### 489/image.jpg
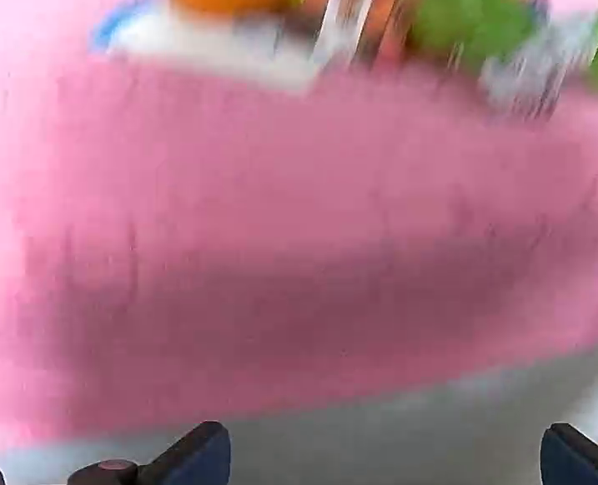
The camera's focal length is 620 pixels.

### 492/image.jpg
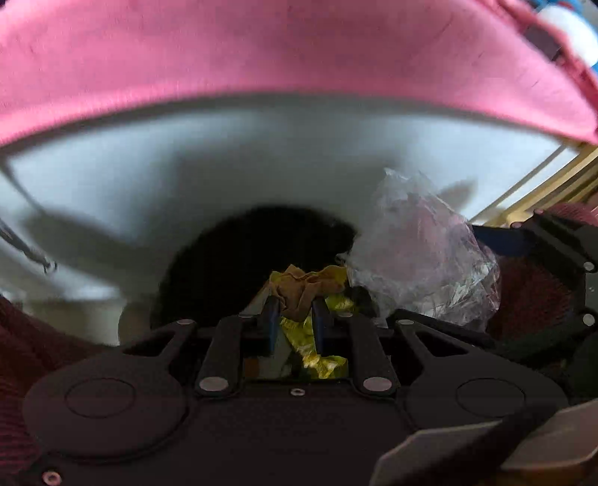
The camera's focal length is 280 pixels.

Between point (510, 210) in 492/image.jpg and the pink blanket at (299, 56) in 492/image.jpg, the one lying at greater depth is point (510, 210) in 492/image.jpg.
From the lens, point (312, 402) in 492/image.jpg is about 5.4 centimeters away.
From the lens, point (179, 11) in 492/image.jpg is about 10.1 centimeters away.
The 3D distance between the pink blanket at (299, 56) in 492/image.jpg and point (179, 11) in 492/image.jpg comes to 7.7 centimeters.
